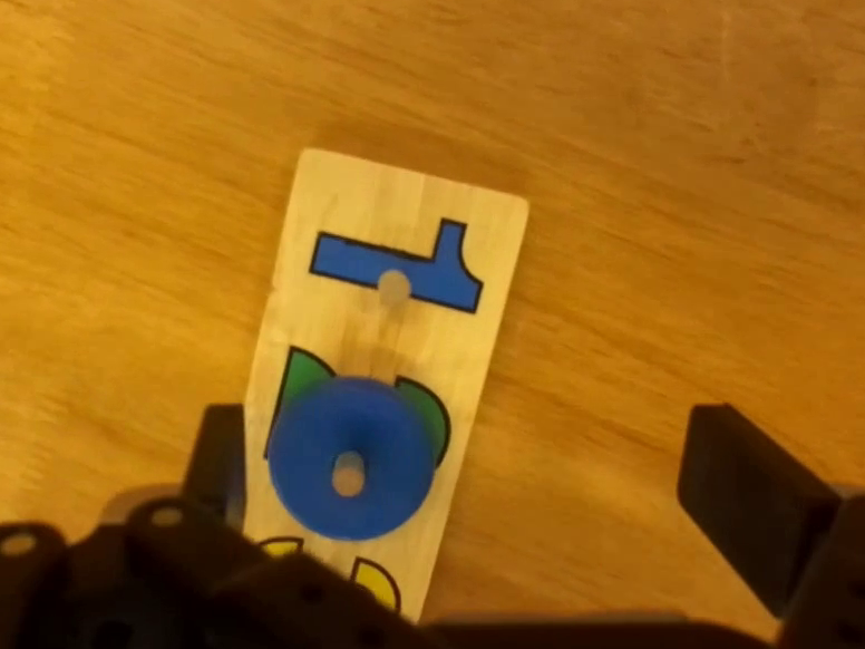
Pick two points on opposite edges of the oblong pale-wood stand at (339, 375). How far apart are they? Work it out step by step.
True span ≈ 5.6 cm
Opposite edges: (253, 354), (476, 409)
Apparent span = √((476 - 253)² + (409 - 354)²) = 230 px
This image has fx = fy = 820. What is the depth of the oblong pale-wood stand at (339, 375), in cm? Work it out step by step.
Depth = focal length · true span / apparent span = 820 · 5.6 / 230 = 20.0 cm
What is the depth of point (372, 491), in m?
0.19
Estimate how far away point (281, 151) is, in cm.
19.8
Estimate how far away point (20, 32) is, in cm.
19.6
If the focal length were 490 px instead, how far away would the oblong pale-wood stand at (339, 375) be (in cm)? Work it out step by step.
Depth = focal length · true span / apparent span = 490 · 5.6 / 230 = 11.9 cm
